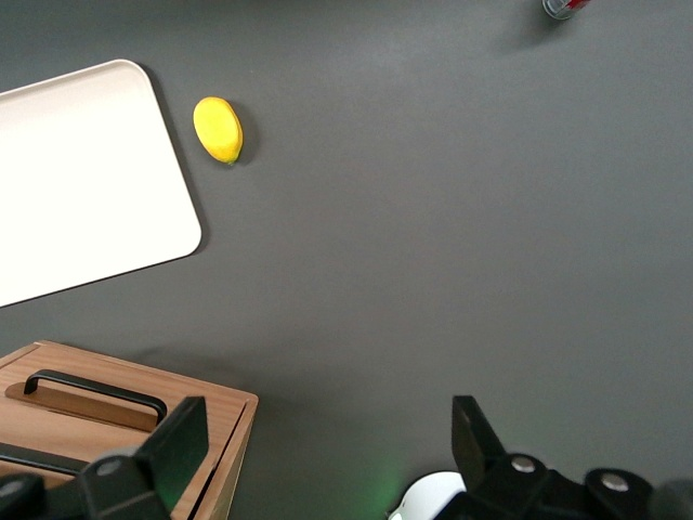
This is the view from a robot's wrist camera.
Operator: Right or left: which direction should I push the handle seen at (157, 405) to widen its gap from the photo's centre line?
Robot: left
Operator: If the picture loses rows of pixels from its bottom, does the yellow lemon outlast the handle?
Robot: yes
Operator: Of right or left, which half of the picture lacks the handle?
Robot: right
